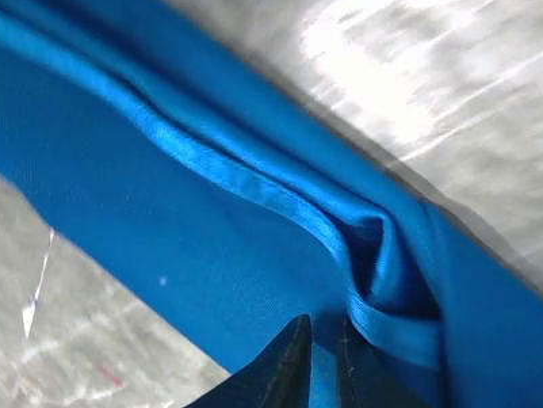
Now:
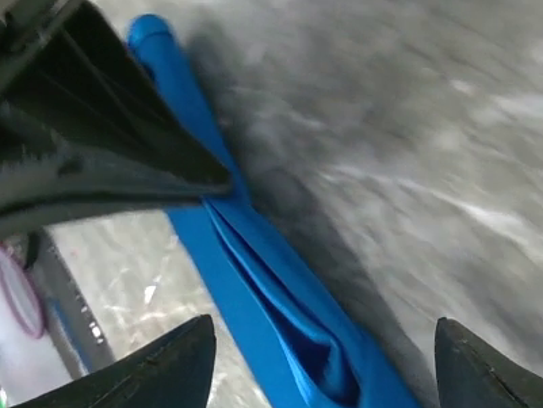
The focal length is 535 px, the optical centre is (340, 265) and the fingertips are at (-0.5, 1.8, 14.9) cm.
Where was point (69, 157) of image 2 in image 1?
out of view
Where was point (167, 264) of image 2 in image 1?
[47, 267]
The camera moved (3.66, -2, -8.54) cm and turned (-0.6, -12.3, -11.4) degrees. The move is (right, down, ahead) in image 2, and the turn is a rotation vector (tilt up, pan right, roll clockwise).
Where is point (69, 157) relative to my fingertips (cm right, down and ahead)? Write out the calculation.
Match in image 1: out of view, so can't triangulate
Estimated depth: about 13.5 cm
Right of the camera = (x - centre x) * depth / focal length = (69 - 340) * 13.5 / 535 = -6.8 cm
Down from the camera = (y - centre y) * depth / focal length = (157 - 265) * 13.5 / 535 = -2.7 cm
Offset = (right, down, depth) - fingertips = (-6.8, -2.7, 13.5) - (-0.5, 1.8, 14.9) = (-6.3, -4.5, -1.4) cm
Between the fingers? no
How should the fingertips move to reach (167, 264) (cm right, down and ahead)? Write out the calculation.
Match in image 1: (47, 267)
Lens distortion: small
Corrected for the turn = (47, 267) rotated by (0.6, 12.3, 11.4) degrees = (187, 219)
Disparity in y = 219 - 264 = -45 px
Pixels from centre = 219 - 265 = -46 px
Depth = (focal length * move down - pixels from centre * move ahead) / disparity = (535 * (-2) - (-46) * (-8.54)) / (-45) = (-1070 - 392.84) / (-45) = -1462.84 / (-45) = 32.5 cm
Right of the camera = (x - centre x) * depth / focal length = (167 - 340) * 32.5 / 535 = -10.5 cm
Down from the camera = (y - centre y) * depth / focal length = (264 - 265) * 32.5 / 535 = -0.1 cm
Offset = (right, down, depth) - fingertips = (-10.5, -0.1, 32.5) - (-0.5, 1.8, 14.9) = (-10.0, -1.9, 17.6) cm
Between the fingers? no
